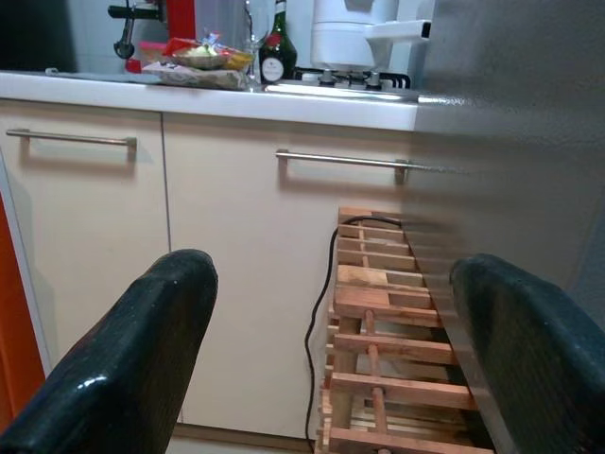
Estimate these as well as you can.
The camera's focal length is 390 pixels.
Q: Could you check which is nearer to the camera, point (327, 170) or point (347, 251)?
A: point (347, 251)
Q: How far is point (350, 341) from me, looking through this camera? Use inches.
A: 12.2 inches
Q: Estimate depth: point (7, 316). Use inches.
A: 29.8 inches
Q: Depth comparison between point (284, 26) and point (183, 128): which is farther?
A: point (284, 26)
